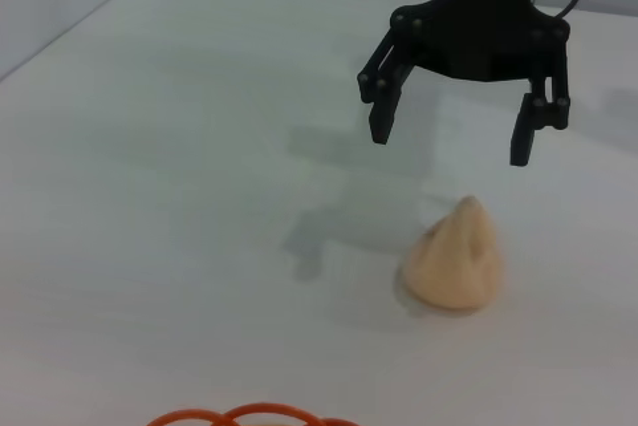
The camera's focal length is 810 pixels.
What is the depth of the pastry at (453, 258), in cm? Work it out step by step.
Actual span ~ 5.6 cm
Endpoints: (427, 230), (493, 301)
Span in pixels = sqrt((493 - 427)**2 + (301 - 230)**2) = 97 px
Distance from the camera = focal length * actual span / span in pixels = 810 * 5.6 / 97 = 46.8 cm
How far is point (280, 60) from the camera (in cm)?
76.8
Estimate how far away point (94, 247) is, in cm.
50.0
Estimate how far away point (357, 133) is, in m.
0.645
